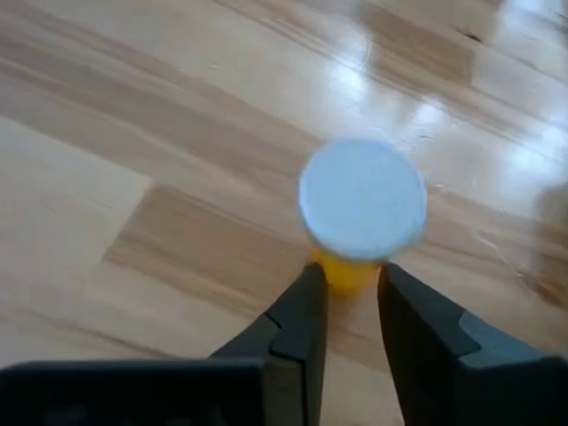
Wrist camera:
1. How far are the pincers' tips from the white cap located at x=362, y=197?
around 0.037 meters
